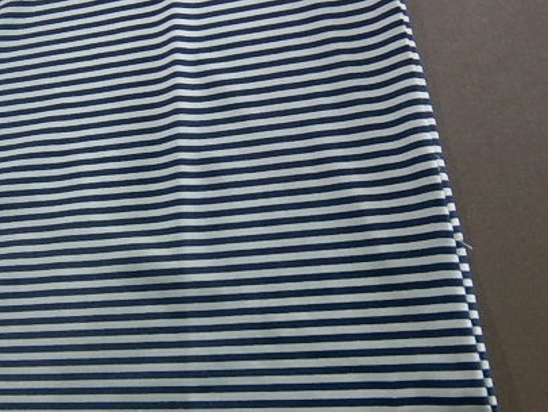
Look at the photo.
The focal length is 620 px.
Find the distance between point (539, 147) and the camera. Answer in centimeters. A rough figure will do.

~26 cm

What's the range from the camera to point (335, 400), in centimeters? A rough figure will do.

~25 cm

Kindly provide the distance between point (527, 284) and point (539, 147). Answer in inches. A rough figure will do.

~2 in

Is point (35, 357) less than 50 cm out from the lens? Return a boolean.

true

